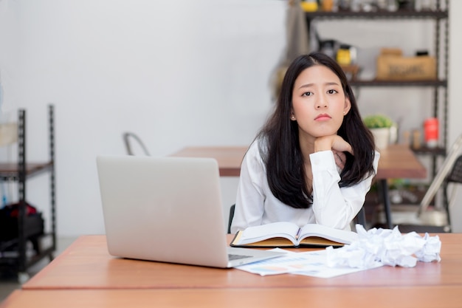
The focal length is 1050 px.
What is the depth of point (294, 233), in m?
2.455
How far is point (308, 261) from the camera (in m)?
2.251
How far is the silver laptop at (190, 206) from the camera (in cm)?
225.9
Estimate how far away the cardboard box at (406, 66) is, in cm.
549.0
